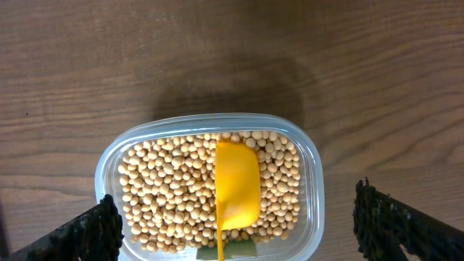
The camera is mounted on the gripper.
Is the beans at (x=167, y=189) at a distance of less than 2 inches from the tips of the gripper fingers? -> No.
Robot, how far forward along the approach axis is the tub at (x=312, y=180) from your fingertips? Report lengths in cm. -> 6.5
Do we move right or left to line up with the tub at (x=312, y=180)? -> right
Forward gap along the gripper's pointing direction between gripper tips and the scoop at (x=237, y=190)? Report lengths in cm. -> 6.0
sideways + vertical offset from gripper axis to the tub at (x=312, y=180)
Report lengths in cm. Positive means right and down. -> [5.9, 3.1]
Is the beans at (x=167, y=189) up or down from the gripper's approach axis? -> down
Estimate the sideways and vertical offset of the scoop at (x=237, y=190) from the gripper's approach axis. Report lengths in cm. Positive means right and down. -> [0.5, 3.6]
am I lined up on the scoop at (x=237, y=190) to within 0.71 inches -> No.
